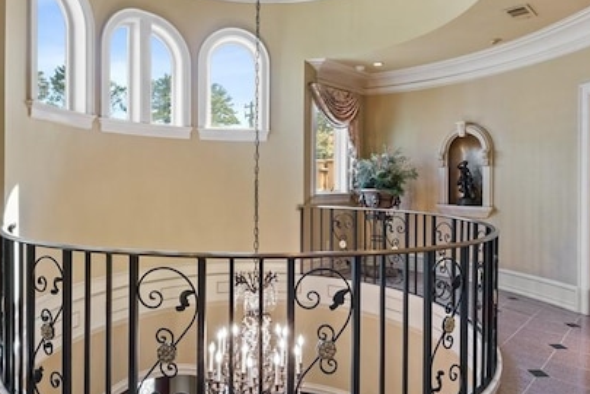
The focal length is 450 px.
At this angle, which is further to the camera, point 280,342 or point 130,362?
point 280,342

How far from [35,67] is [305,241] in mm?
3672

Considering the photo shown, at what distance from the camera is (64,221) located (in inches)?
164

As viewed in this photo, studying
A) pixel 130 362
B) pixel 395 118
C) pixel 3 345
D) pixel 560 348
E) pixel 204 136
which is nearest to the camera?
pixel 130 362

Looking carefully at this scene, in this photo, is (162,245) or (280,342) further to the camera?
(162,245)

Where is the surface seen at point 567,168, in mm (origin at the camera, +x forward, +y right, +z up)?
(4852, 2863, 304)

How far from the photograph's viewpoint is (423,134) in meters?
6.53

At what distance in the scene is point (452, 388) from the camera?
4181mm

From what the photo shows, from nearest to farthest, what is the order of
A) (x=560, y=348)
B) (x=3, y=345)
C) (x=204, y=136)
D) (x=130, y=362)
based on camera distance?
(x=130, y=362), (x=3, y=345), (x=560, y=348), (x=204, y=136)

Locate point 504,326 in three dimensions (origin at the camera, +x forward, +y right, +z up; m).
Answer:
(4.25, 1.93, -1.18)

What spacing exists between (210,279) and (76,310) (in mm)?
1736

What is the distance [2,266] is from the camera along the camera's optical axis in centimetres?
285

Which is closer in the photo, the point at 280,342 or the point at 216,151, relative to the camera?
the point at 280,342

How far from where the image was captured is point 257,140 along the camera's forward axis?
18.0ft

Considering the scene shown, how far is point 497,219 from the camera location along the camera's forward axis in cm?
571

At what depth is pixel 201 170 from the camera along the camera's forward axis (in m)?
5.49

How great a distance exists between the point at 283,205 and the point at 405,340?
11.6 feet

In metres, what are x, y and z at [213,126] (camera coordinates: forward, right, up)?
(5.64, -1.03, 0.89)

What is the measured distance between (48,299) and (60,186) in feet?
3.33

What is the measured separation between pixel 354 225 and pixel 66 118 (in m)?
3.91

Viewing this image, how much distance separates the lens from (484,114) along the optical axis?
5798 millimetres

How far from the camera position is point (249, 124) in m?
5.80

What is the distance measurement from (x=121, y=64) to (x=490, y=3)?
3.75 metres
